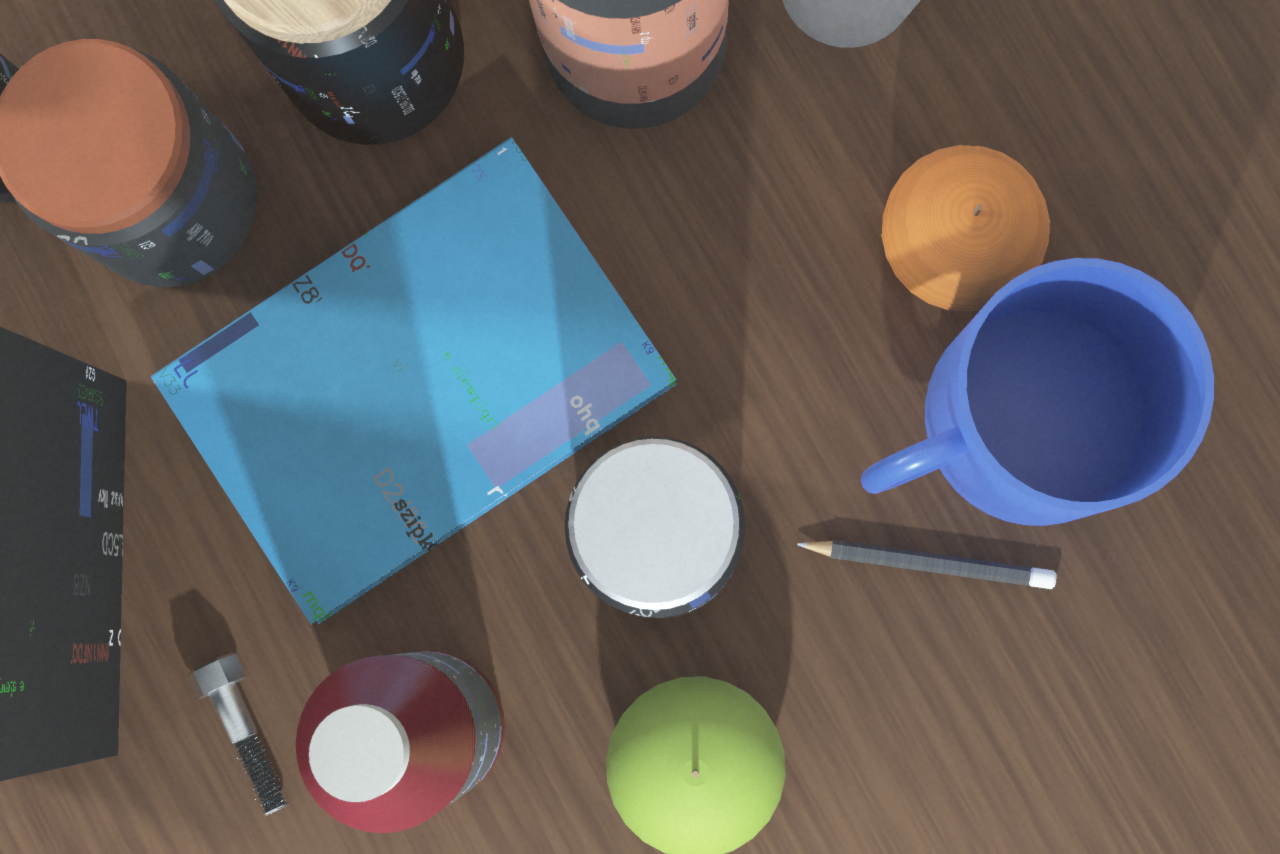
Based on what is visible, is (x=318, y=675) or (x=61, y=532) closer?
(x=61, y=532)

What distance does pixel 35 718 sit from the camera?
70.3 centimetres

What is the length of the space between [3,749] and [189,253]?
208 millimetres

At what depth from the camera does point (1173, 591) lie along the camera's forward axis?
79.7cm

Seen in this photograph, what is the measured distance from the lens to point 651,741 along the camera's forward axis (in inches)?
29.10

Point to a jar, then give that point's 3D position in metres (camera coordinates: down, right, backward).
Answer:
(125, 163), at (-0.094, -0.183, -0.709)

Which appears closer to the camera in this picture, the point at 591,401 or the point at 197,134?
the point at 197,134

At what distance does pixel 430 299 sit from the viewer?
2.627 ft

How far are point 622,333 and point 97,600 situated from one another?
0.23m

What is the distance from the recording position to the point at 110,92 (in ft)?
2.33

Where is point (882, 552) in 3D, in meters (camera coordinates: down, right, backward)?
(0.050, 0.097, -0.795)

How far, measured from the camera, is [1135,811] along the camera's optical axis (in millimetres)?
789

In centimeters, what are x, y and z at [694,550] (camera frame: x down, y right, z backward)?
(4.2, 1.8, -67.4)

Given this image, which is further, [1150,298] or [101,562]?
[101,562]

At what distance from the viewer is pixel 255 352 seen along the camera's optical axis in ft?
2.63

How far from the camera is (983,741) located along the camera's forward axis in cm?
79.3

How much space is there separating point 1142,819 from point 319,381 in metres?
0.37

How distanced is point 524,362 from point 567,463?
4.6cm
